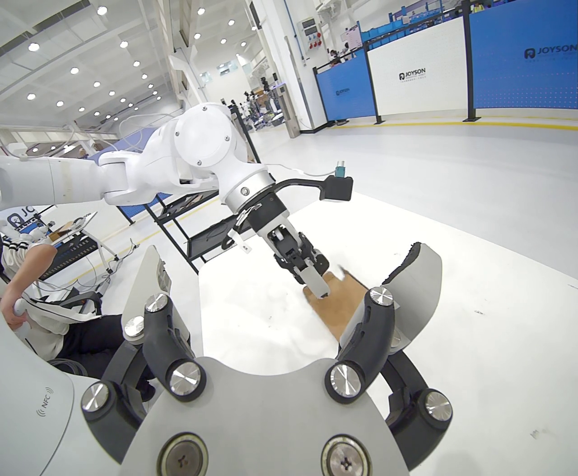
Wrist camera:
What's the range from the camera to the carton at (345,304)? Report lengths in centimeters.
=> 40.9 cm.
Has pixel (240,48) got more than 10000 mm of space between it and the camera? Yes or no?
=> No.
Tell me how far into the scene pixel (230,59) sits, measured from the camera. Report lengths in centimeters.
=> 491.8 cm.
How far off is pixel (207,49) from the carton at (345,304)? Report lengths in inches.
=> 250.2 in.
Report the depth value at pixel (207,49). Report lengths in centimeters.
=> 472.0 cm.
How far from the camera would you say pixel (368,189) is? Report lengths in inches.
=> 79.7 in.
